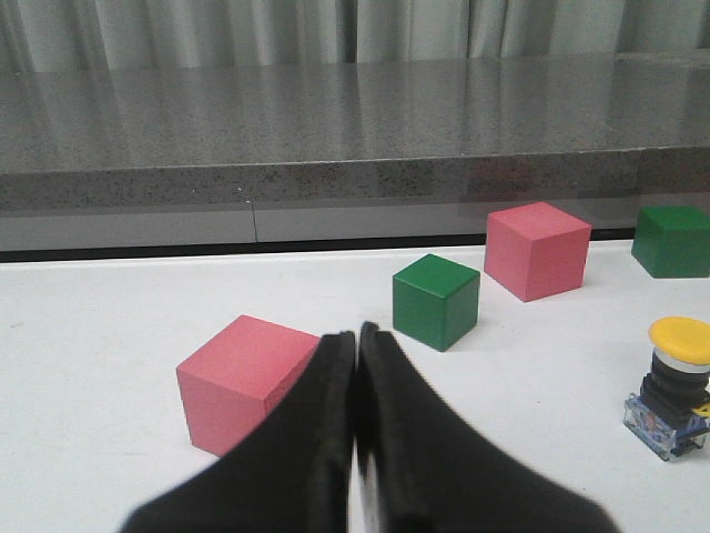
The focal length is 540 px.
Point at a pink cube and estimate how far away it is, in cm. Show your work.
Pixel: (250, 379)
Edge pixels: (187, 423), (292, 328)
Size in pixels = √((292 - 187)² + (423 - 328)²) = 142 px
Physical size ≈ 8.2 cm
Distance from the camera = focal length × physical size / size in pixels = 540 × 8.2 / 142 = 31.2 cm
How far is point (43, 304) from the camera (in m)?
0.49
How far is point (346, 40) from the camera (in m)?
1.07
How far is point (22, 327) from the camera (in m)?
0.46
